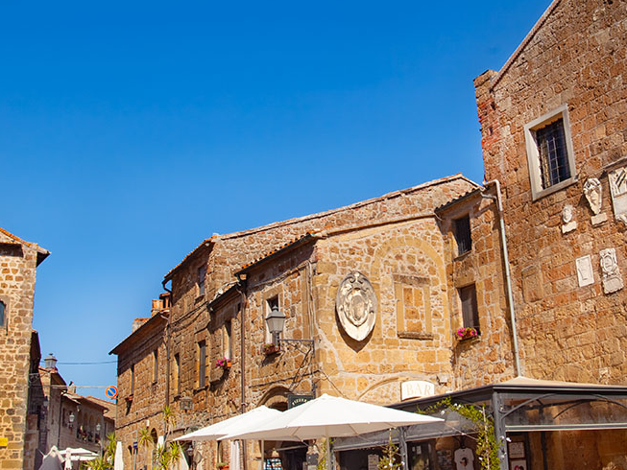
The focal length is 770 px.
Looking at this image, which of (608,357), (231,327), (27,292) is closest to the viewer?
(608,357)

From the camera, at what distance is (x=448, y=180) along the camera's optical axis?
20.2 metres

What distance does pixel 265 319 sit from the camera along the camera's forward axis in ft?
58.8

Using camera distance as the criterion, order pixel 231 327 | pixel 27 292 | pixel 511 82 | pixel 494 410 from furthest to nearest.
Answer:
1. pixel 27 292
2. pixel 231 327
3. pixel 511 82
4. pixel 494 410

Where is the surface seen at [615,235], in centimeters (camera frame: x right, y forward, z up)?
(516, 1266, -1)

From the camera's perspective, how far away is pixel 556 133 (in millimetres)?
14499

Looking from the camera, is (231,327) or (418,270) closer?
(418,270)

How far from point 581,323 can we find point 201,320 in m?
12.8

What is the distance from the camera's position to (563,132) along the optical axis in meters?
14.3

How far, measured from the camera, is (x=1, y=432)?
2490 cm

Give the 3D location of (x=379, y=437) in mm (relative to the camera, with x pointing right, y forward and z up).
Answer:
(1185, 13510, -3615)

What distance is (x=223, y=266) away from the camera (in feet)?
73.2

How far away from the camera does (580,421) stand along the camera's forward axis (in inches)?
460

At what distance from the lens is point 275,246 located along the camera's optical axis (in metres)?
22.9

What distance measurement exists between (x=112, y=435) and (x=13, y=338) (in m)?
5.58

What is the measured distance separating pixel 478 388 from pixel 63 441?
41.6 meters

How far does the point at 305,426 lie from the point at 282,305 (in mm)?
7440

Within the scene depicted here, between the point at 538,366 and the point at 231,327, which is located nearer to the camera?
the point at 538,366

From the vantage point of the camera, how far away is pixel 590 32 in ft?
45.1

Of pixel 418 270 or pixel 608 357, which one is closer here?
pixel 608 357

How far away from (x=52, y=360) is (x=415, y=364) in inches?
960

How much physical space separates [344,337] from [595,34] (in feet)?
25.4

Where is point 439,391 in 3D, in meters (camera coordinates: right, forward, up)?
(2.74, 16.41, -3.41)
